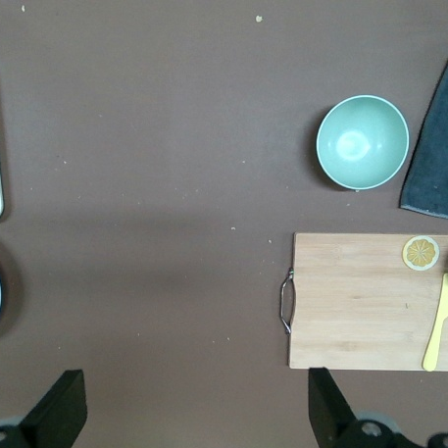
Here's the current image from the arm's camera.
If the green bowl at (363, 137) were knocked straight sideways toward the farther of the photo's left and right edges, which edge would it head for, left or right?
left

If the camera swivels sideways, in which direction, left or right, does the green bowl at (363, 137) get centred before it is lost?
right

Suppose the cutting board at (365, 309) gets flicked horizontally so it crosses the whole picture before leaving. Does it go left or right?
left

